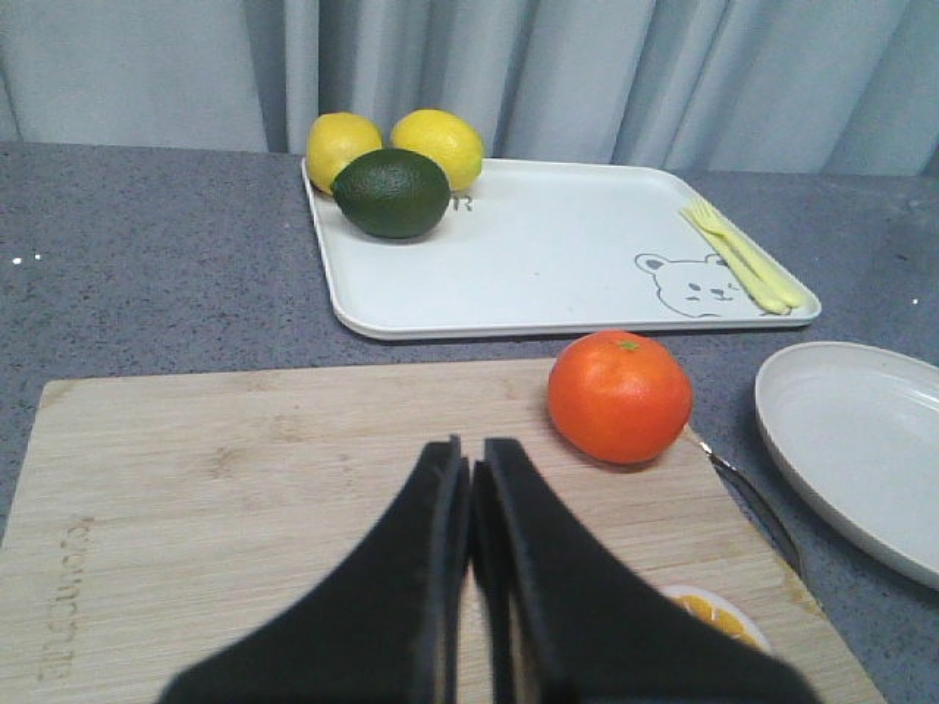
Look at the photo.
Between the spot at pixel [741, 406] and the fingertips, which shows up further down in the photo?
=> the fingertips
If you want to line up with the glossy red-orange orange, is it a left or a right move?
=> right
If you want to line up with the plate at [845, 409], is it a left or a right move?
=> right
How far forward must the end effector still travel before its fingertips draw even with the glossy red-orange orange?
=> about 21.1 cm
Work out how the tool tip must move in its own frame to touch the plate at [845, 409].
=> 24.7 cm right; 14.6 cm down; 32.1 cm forward
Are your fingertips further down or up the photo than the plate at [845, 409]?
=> down
